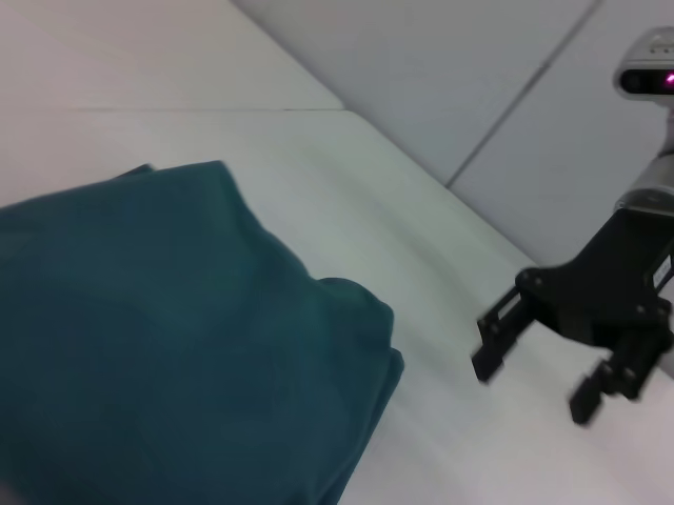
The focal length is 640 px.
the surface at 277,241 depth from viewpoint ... 48.9 cm.
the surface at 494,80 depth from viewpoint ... 84.0 cm.
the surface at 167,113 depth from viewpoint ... 59.1 cm.
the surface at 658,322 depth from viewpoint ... 32.9 cm.
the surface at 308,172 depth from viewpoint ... 66.8 cm.
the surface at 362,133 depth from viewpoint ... 87.5 cm.
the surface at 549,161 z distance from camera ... 83.1 cm.
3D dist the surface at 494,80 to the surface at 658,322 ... 57.6 cm.
